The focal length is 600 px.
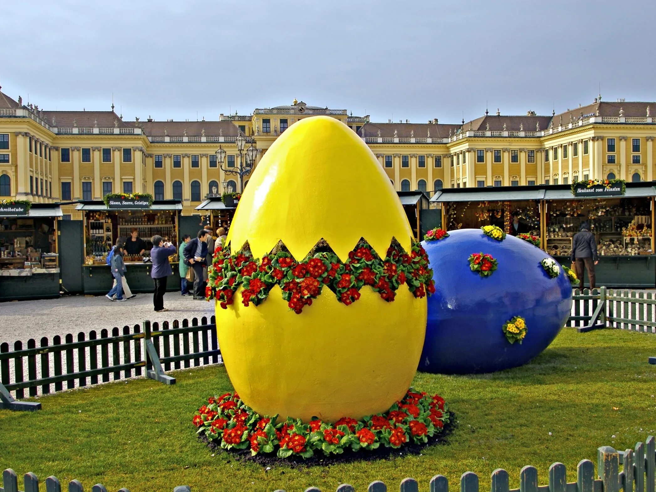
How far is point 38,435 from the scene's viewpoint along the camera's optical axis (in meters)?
6.27

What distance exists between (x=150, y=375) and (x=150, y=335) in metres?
0.61

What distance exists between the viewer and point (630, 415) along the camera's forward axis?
6369mm

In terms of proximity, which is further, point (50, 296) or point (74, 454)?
point (50, 296)

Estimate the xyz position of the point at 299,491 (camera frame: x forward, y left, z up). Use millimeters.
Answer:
(4733, 222, -1944)

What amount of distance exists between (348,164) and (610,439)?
142 inches

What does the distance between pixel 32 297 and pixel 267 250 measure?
1613cm

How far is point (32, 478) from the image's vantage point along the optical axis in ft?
10.6

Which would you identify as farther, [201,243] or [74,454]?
[201,243]

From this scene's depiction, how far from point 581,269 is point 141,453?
13.7 metres

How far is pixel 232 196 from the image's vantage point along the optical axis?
70.3 feet

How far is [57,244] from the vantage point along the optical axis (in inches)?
772

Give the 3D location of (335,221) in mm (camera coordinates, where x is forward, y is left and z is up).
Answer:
(5426, -72, 224)

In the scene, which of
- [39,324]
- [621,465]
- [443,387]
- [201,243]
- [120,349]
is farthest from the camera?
[201,243]

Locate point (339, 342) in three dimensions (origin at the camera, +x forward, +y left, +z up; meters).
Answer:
(5.20, -0.10, -0.84)

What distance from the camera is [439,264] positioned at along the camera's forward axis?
813 cm

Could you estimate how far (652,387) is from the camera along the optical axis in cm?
744

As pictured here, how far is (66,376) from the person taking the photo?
26.8ft

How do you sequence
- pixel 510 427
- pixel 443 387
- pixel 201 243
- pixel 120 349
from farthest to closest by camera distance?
pixel 201 243, pixel 120 349, pixel 443 387, pixel 510 427

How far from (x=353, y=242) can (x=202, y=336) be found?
5111 millimetres

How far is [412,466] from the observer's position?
516cm

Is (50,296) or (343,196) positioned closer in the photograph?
(343,196)

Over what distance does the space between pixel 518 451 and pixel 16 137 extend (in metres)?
84.2
